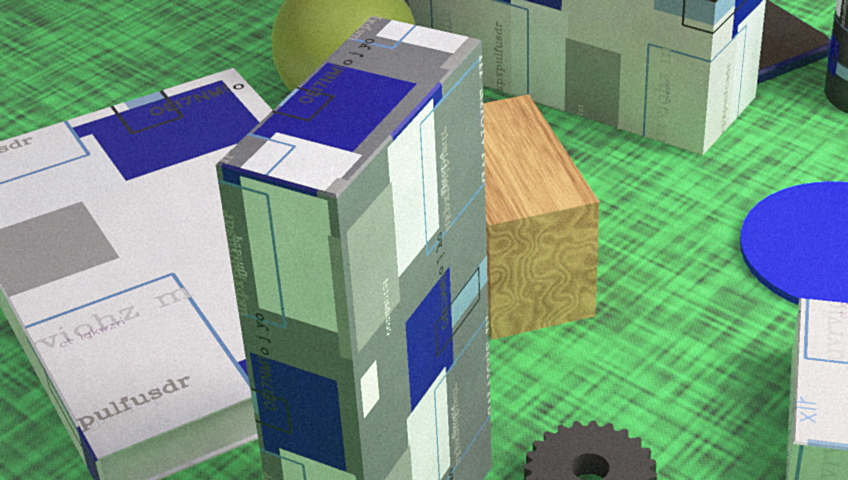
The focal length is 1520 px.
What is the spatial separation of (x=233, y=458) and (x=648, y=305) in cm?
18.8

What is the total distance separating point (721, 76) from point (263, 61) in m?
0.249

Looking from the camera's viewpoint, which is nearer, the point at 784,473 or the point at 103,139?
the point at 784,473

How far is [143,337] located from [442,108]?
0.214 metres

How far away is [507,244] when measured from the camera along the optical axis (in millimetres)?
603

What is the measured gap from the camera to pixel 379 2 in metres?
0.735

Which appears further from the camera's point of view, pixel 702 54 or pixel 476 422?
pixel 702 54

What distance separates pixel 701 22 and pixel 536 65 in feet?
0.327

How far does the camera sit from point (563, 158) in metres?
0.628

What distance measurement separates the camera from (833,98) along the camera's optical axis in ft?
2.482

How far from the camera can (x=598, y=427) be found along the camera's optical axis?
57.2 cm

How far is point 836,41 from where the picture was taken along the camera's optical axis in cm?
74.1

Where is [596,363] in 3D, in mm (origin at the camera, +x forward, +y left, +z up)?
(617, -70, -50)

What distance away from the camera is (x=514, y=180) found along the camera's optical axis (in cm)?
61.7

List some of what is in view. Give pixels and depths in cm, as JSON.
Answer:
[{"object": "box", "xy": [367, 263], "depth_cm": 42.6}]

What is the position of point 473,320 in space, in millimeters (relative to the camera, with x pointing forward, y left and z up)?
(514, -17, -27)

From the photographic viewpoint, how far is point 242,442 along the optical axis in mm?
588

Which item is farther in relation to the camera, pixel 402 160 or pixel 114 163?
pixel 114 163
